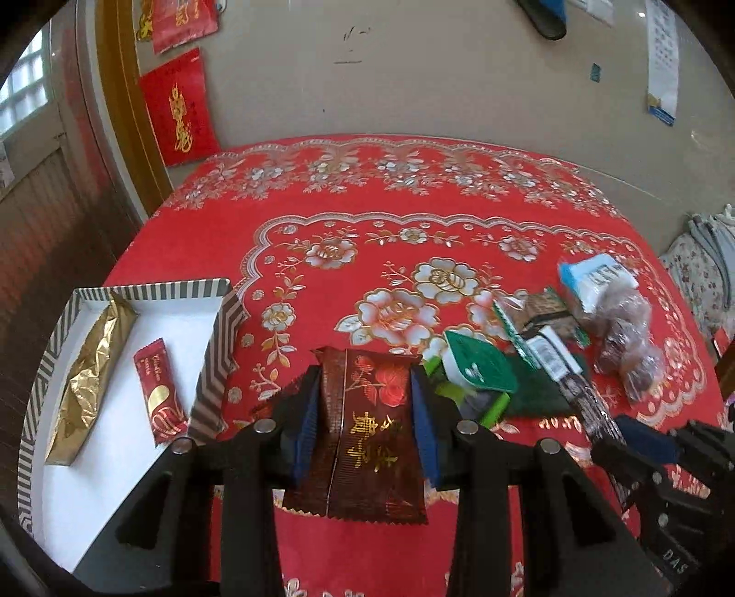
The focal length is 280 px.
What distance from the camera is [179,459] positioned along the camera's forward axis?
0.187 feet

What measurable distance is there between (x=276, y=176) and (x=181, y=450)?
0.392m

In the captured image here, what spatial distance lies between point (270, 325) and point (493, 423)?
168 mm

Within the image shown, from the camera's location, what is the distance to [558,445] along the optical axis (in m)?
0.061

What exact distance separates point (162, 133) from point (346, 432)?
71.0 cm

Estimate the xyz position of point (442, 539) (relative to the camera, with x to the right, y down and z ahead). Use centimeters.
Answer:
(4.5, 13.4, 11.4)

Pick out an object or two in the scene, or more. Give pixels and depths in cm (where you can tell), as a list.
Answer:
- small red packet (159, 395): 15.2 cm
- dark red snack packet (367, 441): 9.2 cm
- gold foil packet (92, 381)
- striped box (221, 330): 17.0 cm

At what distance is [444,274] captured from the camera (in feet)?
0.794

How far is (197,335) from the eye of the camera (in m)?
0.197

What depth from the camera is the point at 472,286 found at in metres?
0.233

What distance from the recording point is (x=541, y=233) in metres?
0.289

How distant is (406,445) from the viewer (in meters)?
0.094

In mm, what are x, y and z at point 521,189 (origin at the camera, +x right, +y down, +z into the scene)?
(239, -172, 357)

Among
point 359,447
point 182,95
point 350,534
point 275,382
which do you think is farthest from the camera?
point 182,95

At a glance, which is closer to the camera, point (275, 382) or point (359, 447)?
point (359, 447)

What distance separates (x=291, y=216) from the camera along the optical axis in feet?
0.978

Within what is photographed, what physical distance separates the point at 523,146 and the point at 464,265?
1.568 ft

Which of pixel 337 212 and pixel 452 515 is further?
pixel 337 212
